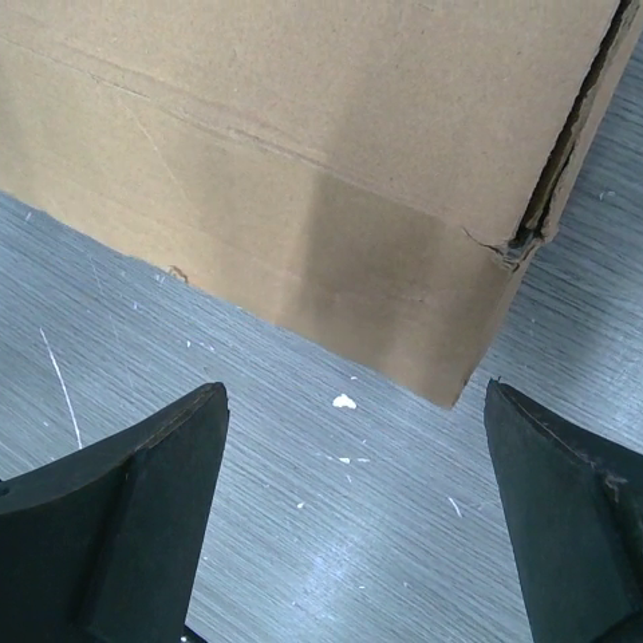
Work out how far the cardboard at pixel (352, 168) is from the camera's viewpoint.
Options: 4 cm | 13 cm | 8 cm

13 cm

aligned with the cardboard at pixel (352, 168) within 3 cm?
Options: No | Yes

No

